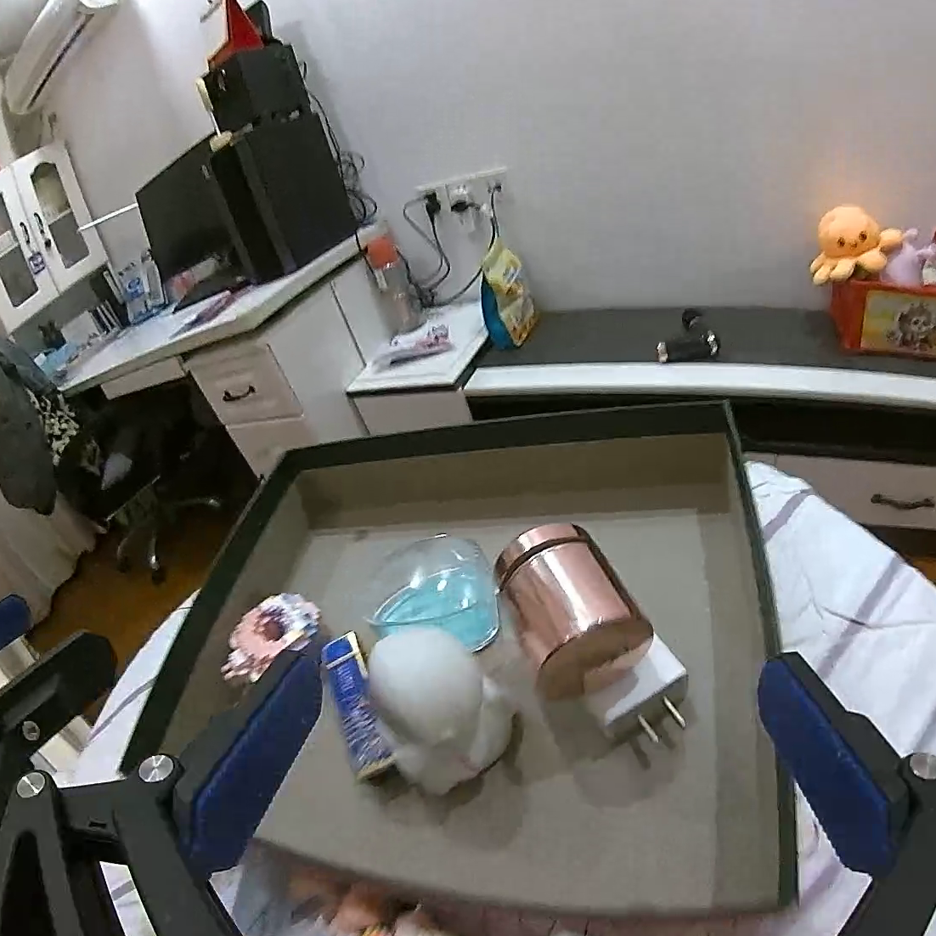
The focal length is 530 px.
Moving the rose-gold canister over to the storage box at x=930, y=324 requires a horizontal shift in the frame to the right.
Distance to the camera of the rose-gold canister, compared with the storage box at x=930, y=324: closer.
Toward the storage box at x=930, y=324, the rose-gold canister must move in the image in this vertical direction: up.
